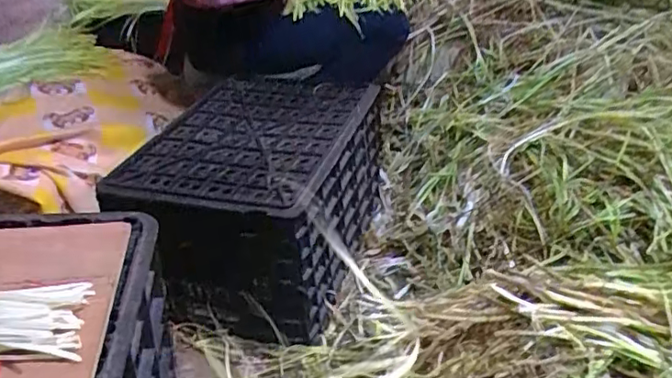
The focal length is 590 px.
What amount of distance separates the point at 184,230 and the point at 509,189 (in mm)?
565

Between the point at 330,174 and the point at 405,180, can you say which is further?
the point at 405,180

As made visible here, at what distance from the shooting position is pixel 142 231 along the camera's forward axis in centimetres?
75.8

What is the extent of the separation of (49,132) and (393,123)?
786mm

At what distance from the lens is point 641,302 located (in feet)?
1.894

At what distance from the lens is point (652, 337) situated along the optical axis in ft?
1.778

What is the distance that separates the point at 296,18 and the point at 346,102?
0.436 m

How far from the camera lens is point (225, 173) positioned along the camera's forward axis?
93.0 cm

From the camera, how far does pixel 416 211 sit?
1135 mm

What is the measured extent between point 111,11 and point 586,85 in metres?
1.473

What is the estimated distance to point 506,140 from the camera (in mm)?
1155

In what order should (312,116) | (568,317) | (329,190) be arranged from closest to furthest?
(568,317) → (329,190) → (312,116)

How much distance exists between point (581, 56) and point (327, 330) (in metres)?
0.847

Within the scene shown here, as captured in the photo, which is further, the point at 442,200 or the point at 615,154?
the point at 442,200

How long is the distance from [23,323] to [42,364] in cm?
4.6

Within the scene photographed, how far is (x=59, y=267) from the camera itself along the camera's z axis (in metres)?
0.676

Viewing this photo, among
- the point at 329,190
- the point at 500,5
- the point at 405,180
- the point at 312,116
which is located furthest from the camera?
the point at 500,5

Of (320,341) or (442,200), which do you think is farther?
(442,200)

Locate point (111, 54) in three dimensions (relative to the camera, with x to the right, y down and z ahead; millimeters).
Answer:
(-505, -303, 1325)

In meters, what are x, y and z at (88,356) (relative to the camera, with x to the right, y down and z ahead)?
(-0.242, 0.164, 0.576)

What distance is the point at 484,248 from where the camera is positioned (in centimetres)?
103.0

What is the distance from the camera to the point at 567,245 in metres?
0.942

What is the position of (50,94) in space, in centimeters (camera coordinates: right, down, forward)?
(-58.7, -19.6, 121.4)
